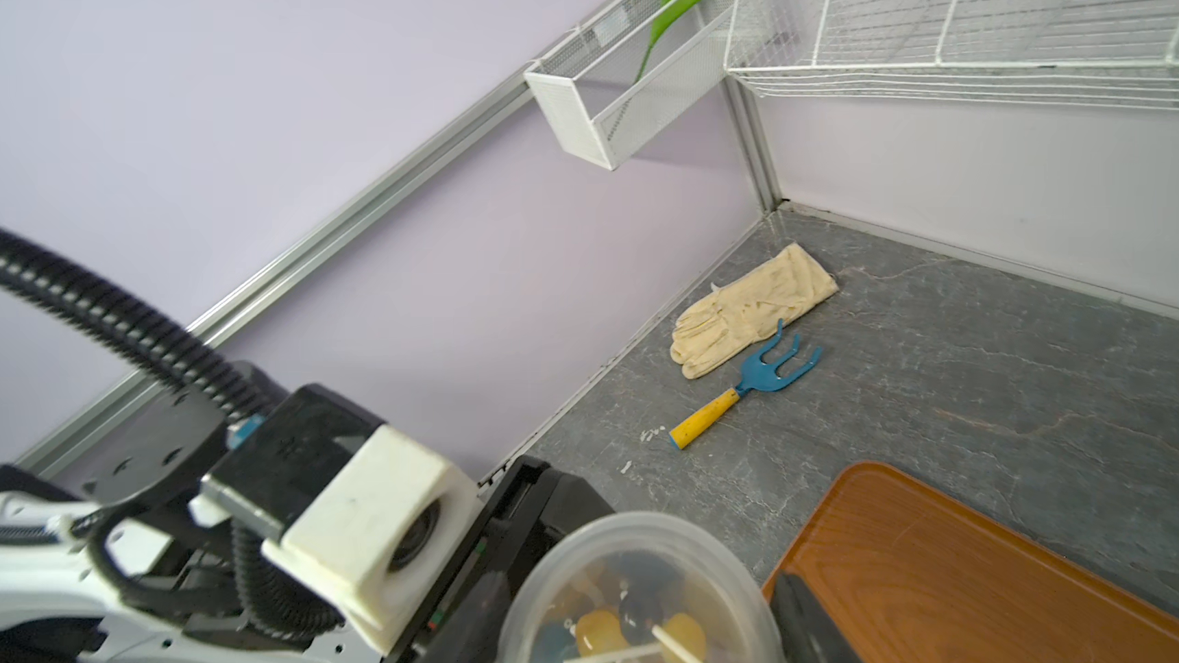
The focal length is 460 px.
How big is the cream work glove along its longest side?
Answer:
Roughly 247 millimeters.
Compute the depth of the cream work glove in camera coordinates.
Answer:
Close to 670 millimeters.
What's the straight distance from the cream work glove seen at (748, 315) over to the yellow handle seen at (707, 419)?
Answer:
My estimate is 168 millimeters.
